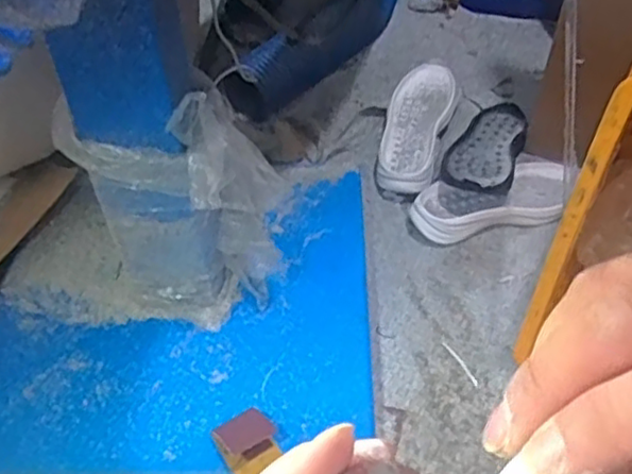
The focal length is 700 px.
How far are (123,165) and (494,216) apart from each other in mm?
564

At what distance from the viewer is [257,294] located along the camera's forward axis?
0.93 m

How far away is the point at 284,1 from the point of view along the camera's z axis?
54.82 inches

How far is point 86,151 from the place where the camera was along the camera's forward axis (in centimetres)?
70.3

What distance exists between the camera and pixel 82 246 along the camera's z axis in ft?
3.29

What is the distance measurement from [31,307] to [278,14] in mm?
767

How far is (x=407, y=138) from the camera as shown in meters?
1.15

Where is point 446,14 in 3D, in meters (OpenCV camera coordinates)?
(0.267, -0.455, 1.432)

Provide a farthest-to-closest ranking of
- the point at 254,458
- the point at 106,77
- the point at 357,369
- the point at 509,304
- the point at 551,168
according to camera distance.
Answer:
1. the point at 551,168
2. the point at 509,304
3. the point at 357,369
4. the point at 254,458
5. the point at 106,77

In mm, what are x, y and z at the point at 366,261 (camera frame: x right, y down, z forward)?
(74, 36, 1018)

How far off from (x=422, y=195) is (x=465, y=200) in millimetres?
69

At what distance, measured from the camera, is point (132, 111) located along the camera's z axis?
2.219 feet

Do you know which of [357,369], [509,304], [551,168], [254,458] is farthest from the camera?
[551,168]

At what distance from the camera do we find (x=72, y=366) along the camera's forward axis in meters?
0.87

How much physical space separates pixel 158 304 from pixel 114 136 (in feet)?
0.93

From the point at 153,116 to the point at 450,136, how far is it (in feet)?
2.29

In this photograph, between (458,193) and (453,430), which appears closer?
(453,430)

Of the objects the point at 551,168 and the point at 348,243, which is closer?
the point at 348,243

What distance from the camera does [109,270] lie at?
0.97m

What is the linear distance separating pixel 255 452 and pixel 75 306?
0.33m

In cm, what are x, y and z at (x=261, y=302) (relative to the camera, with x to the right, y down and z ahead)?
(-7.1, 8.6, 92.6)

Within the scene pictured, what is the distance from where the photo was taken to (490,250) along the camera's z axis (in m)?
1.04

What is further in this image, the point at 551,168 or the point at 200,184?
the point at 551,168
